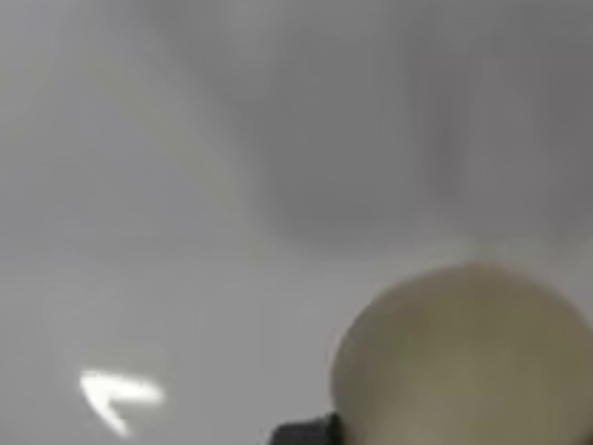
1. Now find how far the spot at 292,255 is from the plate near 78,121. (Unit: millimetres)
86 millimetres
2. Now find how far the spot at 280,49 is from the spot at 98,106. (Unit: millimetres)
65 millimetres
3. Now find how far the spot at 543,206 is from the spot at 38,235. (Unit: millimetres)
177 millimetres
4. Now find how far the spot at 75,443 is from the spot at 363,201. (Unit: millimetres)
129 millimetres
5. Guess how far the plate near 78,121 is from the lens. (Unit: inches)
13.0 inches
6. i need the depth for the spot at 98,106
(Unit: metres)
0.330 metres
